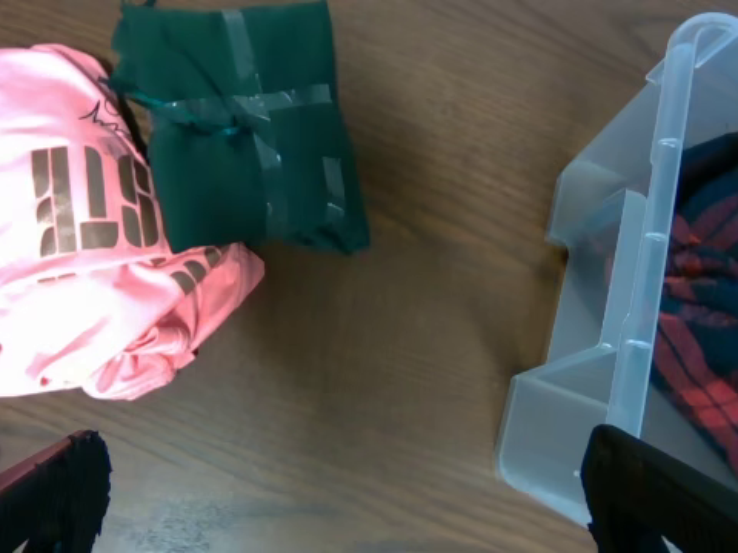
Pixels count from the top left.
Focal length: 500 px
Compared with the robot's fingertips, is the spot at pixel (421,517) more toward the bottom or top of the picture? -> Bottom
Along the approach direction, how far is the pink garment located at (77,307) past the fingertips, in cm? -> 15.7 cm
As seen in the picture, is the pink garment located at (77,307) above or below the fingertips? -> Above
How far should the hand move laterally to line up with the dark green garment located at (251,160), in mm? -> Left by 49 mm
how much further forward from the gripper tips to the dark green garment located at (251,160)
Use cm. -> 21.7 cm
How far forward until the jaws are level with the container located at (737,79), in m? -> 0.225 m
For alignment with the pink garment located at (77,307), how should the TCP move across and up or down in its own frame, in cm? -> Left by 13.6 cm, down by 5.8 cm
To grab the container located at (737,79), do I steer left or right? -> Right
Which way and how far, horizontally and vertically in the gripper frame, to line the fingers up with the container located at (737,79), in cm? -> Right by 22.3 cm, up by 5.1 cm
